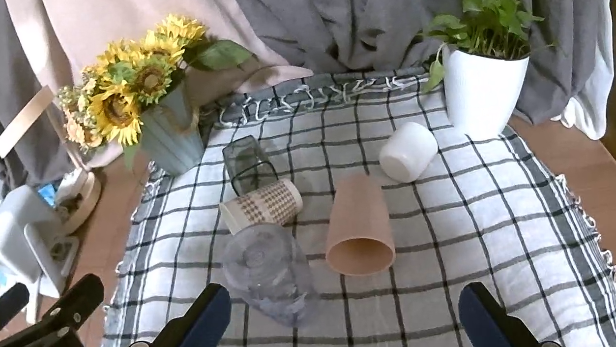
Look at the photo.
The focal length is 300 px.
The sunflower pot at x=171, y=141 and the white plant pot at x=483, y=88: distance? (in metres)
The distance is about 0.507 metres.

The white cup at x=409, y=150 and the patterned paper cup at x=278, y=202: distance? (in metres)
The distance is about 0.180 metres.

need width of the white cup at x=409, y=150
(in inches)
About 2.5 inches across.

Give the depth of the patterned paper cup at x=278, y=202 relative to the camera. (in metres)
Estimated at 0.369 metres.

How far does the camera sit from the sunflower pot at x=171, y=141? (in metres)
I'd say 0.457 metres.

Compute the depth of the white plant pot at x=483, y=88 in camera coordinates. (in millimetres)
Maybe 386 millimetres.

